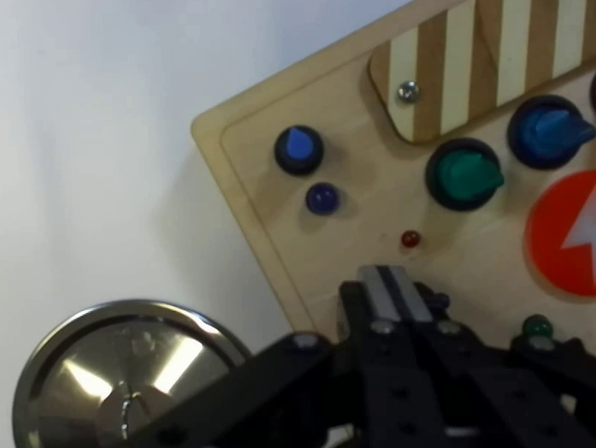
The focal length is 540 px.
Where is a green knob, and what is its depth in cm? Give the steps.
Position in the image: (469, 176)
Opposite edges: (443, 157), (487, 193)
Span in pixels = √((487 − 443)² + (193 − 157)²) = 57 px
Real span ≈ 1.6 cm
Distance from the camera = focal length × real span / span in pixels = 540 × 1.6 / 57 = 15.2 cm
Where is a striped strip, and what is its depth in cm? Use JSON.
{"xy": [403, 61], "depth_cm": 15.7}
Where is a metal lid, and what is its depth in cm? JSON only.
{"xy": [137, 352], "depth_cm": 20.8}
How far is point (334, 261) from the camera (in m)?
0.17
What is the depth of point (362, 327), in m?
0.13
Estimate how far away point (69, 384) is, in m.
0.21
